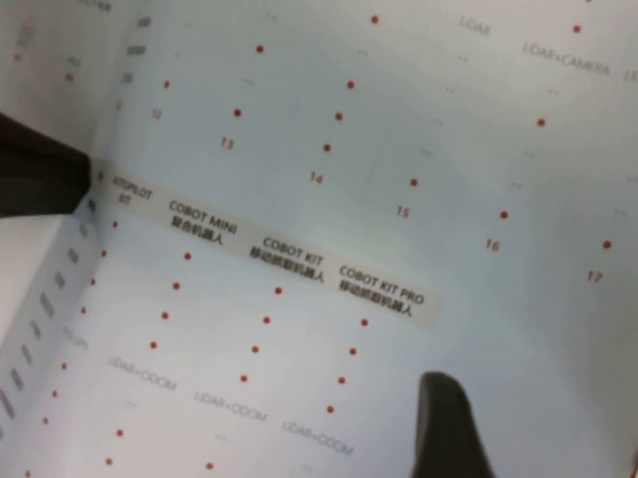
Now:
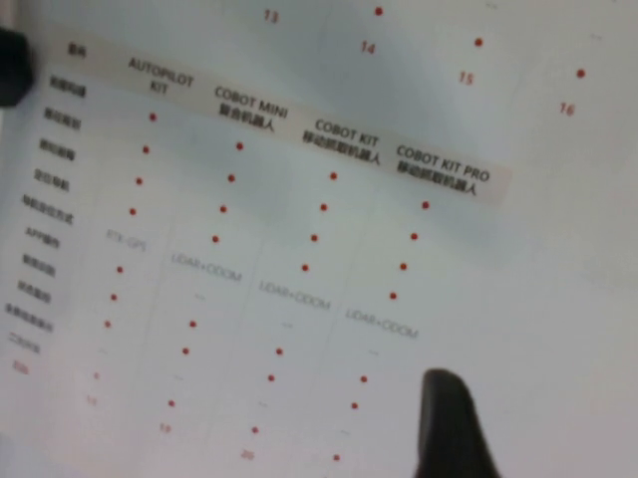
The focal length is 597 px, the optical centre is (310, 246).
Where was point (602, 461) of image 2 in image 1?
out of view
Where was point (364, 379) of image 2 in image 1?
out of view
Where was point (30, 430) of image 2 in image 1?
out of view
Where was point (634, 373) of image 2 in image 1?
out of view
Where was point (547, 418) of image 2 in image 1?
out of view
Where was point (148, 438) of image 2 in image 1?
out of view
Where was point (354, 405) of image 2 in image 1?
out of view
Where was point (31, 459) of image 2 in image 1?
out of view
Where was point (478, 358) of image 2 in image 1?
out of view
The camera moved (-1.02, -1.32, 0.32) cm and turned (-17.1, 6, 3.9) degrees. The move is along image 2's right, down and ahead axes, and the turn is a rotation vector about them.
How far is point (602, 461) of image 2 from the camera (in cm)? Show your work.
Match in image 1: out of view, so can't triangulate
Estimated depth ≈ 18.7 cm
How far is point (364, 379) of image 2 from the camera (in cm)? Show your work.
Match in image 1: out of view, so can't triangulate
Estimated depth ≈ 19.8 cm
